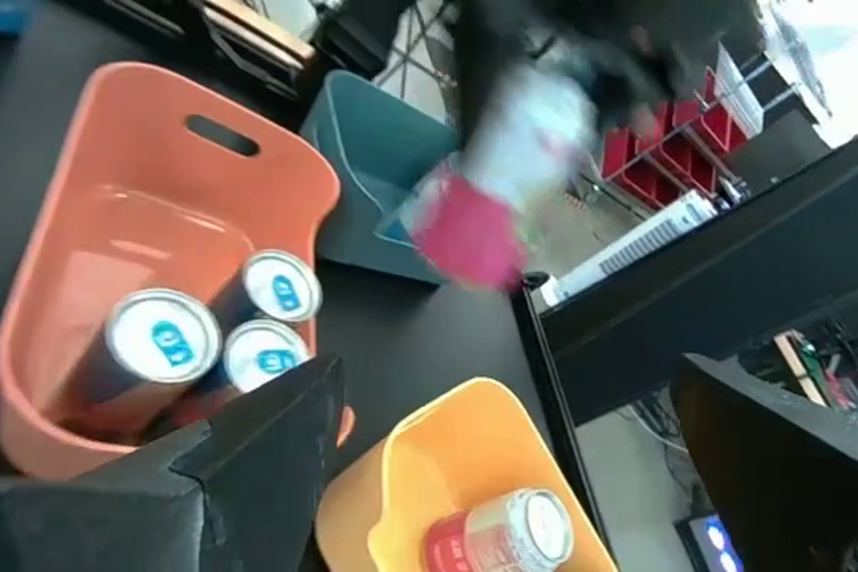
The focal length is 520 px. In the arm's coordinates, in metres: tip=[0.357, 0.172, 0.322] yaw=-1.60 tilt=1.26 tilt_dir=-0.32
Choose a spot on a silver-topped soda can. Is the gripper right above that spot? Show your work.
Silver-topped soda can: at (153, 350)
Spot straight below the gripper: below the image
Offset right in the image: about -0.045 m
Offset up in the image: about 0.090 m
Image right, in the arm's axes = (cos(yaw), sin(yaw)) = (cos(-1.60), sin(-1.60)) = (-0.029, -1.000)
Image up, in the arm's axes = (-sin(yaw), cos(yaw)) = (1.000, -0.029)
Move = offset right * image right + offset up * image up = -0.045 * (-0.029, -1.000) + 0.090 * (1.000, -0.029) = (0.091, 0.042) m
Target = tip + move = (0.357, 0.172) + (0.091, 0.042) = (0.448, 0.214) m
Distance to move = sqrt(0.091^2 + 0.042^2) = 0.100 m
Lined up (within 0.02 m)? 0.100 >= 0.02, so no
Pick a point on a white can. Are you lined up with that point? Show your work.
White can: at (506, 537)
Spot straight below the gripper: below the image
Offset right in the image: about 0.237 m
Offset up in the image: about 0.083 m
Image right, in the arm's axes = (cos(yaw), sin(yaw)) = (cos(-1.60), sin(-1.60)) = (-0.029, -1.000)
Image up, in the arm's axes = (-sin(yaw), cos(yaw)) = (1.000, -0.029)
Move = offset right * image right + offset up * image up = 0.237 * (-0.029, -1.000) + 0.083 * (1.000, -0.029) = (0.076, -0.239) m
Target = tip + move = (0.357, 0.172) + (0.076, -0.239) = (0.433, -0.067) m
Distance to move = sqrt(0.076^2 + (-0.239)^2) = 0.251 m
Lined up (within 0.02 m)? 0.251 >= 0.02, so no
